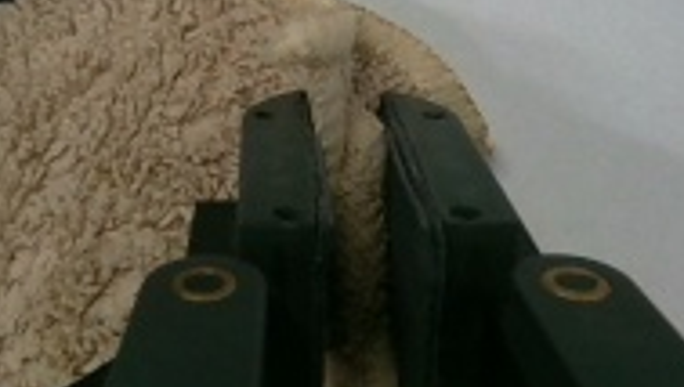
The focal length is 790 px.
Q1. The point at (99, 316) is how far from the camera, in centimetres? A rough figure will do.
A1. Roughly 10 centimetres

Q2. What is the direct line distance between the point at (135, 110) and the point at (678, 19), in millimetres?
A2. Roughly 80 millimetres

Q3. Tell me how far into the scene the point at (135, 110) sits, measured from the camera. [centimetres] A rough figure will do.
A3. Roughly 11 centimetres

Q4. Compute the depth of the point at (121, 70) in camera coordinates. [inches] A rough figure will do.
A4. Roughly 5 inches

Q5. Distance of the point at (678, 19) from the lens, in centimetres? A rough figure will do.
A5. Roughly 12 centimetres

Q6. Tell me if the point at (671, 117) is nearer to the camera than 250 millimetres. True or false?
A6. True

